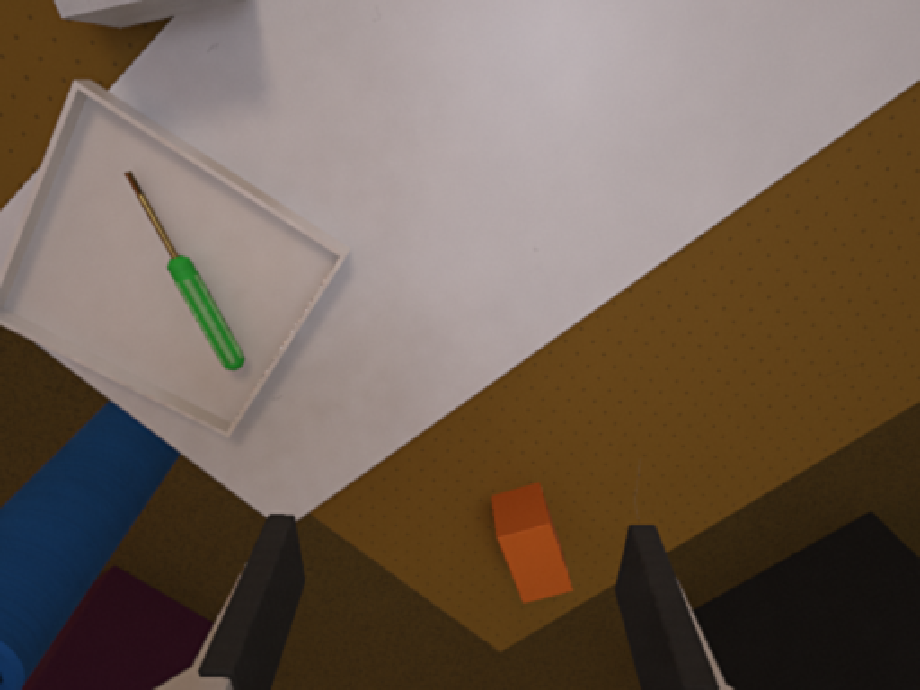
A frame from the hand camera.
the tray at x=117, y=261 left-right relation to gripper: left
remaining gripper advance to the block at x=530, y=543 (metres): 0.13
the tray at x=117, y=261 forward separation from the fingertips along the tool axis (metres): 0.15
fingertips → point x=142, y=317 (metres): 0.22
